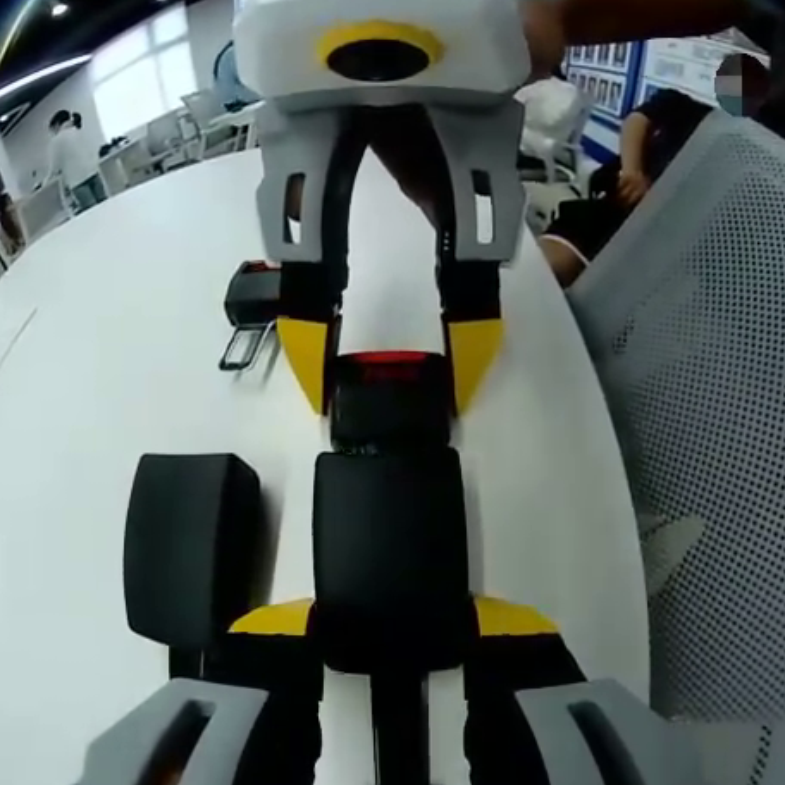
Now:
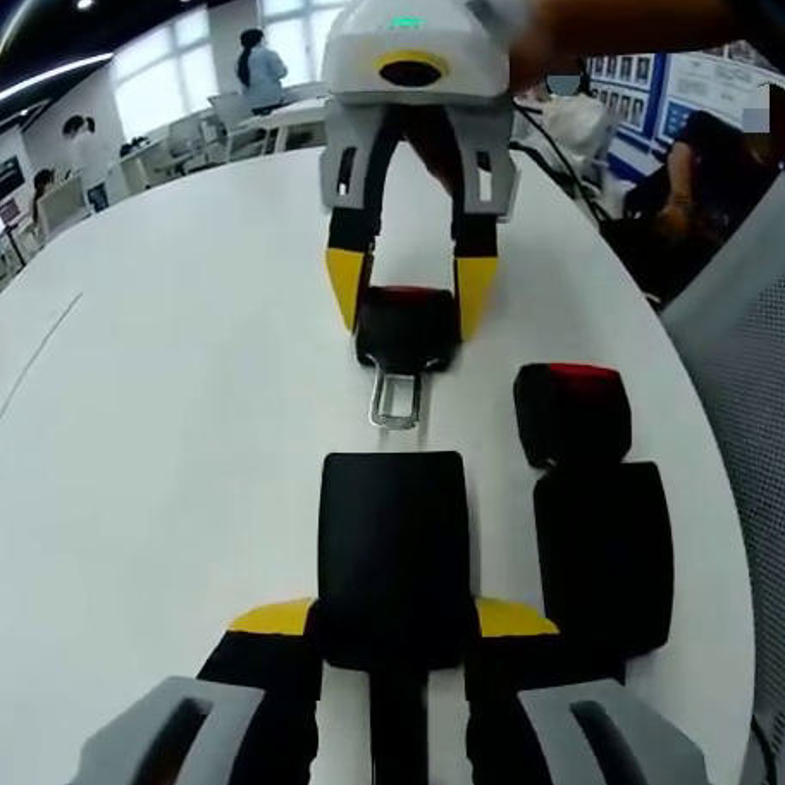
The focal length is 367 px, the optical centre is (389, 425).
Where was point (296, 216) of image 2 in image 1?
[217, 217]
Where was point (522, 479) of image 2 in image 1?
hidden
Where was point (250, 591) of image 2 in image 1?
[113, 554]
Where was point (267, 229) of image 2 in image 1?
[189, 233]
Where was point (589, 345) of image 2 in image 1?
hidden
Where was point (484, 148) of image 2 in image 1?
moved
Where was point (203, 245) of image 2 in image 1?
[136, 252]
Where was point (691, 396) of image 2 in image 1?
[592, 370]
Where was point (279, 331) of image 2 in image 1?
[169, 330]
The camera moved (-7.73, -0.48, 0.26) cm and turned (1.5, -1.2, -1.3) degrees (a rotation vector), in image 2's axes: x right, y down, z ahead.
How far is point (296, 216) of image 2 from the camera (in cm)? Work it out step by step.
Same point in image 1: (217, 217)
Lens distortion: too large to triangulate
Depth by eye: about 31.7 cm
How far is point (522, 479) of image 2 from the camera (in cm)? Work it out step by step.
Same point in image 1: hidden, so can't triangulate
Depth by eye: about 15.7 cm
